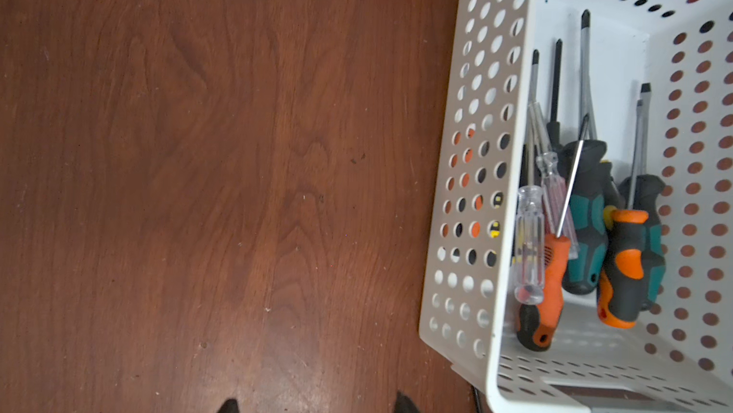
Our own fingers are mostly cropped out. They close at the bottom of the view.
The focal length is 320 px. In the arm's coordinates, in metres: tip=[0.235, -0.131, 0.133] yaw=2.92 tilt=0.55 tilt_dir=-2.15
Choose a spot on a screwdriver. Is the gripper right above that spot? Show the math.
Screwdriver: pixel (649, 185)
Where the gripper would land: (275, 314)
Offset right in the picture ~ 0.291 m
Offset up in the picture ~ 0.088 m
Picture right, in the arm's axes = (cos(yaw), sin(yaw)) = (cos(2.92), sin(2.92)) = (-0.976, 0.220)
Picture up, in the arm's axes = (-sin(yaw), cos(yaw)) = (-0.220, -0.976)
Move = offset right * picture right + offset up * picture up = 0.291 * (-0.976, 0.220) + 0.088 * (-0.220, -0.976) = (-0.303, -0.022) m
New position = tip + move = (0.235, -0.131) + (-0.303, -0.022) = (-0.068, -0.153) m
Distance to move = sqrt((-0.303)**2 + (-0.022)**2) = 0.304 m
Lined up (within 0.02 m)? 0.304 >= 0.02, so no
